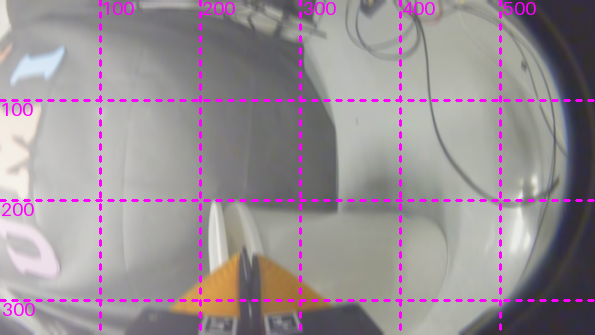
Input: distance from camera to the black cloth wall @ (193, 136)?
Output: 45.9cm
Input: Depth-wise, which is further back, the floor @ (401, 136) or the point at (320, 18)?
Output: the point at (320, 18)
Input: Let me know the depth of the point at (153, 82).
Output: 41.4cm
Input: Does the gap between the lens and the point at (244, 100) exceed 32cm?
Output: yep
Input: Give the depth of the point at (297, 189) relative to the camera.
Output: 54.7cm
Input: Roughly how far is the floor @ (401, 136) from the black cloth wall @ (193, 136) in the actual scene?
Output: 44.9cm
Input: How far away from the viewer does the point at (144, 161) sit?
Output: 41.9cm
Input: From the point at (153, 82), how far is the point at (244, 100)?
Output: 24.9cm
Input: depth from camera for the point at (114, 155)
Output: 39.0cm
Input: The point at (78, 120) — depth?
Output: 34.3cm
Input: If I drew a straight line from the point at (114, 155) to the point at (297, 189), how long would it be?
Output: 48.5cm
